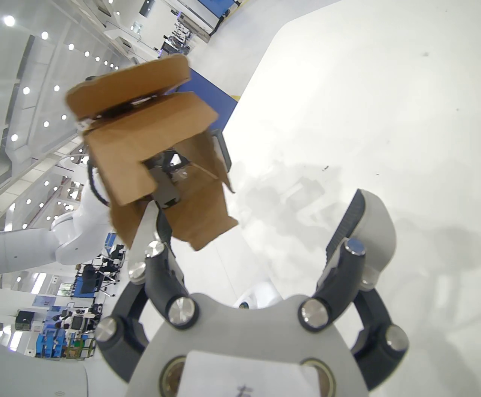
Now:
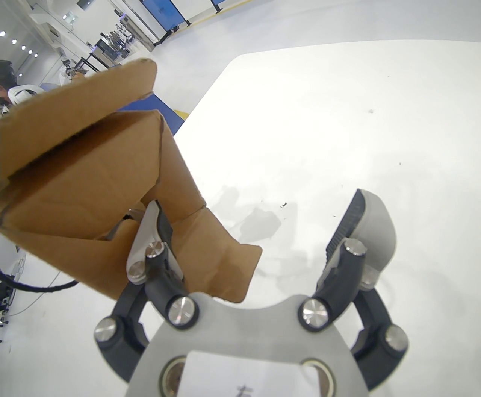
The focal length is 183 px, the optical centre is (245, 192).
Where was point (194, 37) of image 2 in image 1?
[245, 16]
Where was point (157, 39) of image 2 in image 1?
[211, 28]
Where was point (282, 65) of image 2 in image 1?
[328, 23]
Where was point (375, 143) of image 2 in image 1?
[429, 90]
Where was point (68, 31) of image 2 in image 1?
[137, 41]
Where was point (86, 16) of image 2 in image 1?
[149, 23]
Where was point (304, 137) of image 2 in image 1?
[349, 96]
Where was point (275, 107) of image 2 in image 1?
[320, 70]
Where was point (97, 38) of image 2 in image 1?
[162, 42]
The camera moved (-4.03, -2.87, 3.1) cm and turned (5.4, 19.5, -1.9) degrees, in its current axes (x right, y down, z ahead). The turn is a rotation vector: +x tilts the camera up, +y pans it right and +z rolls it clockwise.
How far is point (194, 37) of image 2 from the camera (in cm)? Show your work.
In image 1: (245, 16)
Lens distortion: too large to triangulate
Depth by eye ~ 330.2 cm
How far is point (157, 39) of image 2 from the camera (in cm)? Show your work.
In image 1: (211, 28)
Lens distortion: too large to triangulate
Depth by eye ~ 411.3 cm
